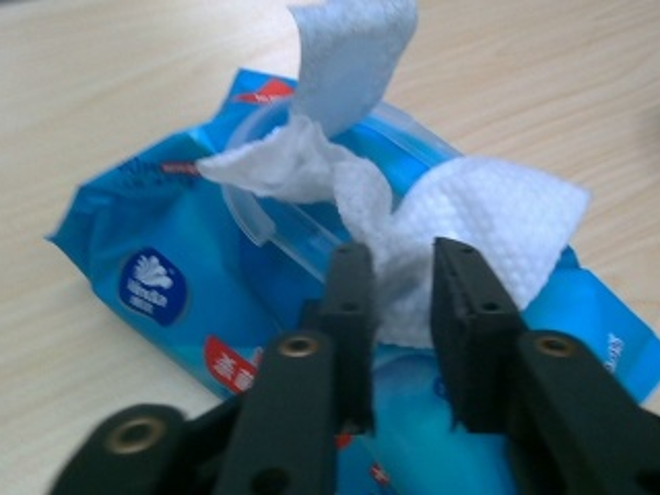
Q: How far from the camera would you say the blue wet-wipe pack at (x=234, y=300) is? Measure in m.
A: 0.155
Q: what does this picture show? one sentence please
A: a dark two-fingered gripper is at a white wipe sticking out of a blue wet-wipe pack with red labels, which is lying on a light wood-grain surface.
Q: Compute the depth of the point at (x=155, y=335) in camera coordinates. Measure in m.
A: 0.171
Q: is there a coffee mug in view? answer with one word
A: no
